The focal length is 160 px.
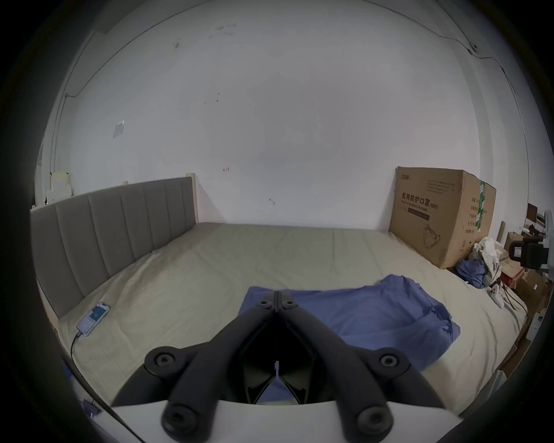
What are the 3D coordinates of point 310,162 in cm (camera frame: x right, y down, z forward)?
(22.5, -40.0, 103.8)

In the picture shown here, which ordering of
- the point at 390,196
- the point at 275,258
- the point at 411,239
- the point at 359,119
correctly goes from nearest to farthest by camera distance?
1. the point at 275,258
2. the point at 411,239
3. the point at 359,119
4. the point at 390,196

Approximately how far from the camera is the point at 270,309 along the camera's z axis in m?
0.09

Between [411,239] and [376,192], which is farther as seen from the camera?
[376,192]

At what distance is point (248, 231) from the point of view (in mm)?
1009

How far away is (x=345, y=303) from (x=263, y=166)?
948mm

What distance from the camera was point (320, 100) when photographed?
897 millimetres

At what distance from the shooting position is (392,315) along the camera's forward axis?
342mm

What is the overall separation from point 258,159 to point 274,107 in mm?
388

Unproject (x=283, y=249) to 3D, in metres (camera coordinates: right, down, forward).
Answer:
(0.028, 0.132, 0.785)

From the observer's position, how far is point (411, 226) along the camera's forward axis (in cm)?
82.8

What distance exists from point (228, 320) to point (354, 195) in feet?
3.53

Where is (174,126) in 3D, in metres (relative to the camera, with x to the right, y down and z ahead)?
(-0.843, -0.780, 1.014)

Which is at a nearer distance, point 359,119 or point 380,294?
point 380,294

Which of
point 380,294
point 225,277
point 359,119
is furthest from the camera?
point 359,119

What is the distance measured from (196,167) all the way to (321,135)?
0.94m

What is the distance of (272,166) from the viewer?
1067mm

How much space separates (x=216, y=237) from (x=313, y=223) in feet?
2.18

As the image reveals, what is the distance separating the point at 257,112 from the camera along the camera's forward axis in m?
0.96

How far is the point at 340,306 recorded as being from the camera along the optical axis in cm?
40.6

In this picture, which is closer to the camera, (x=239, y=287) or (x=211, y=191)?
(x=239, y=287)

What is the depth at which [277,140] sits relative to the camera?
1012mm

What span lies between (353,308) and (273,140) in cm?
103.9
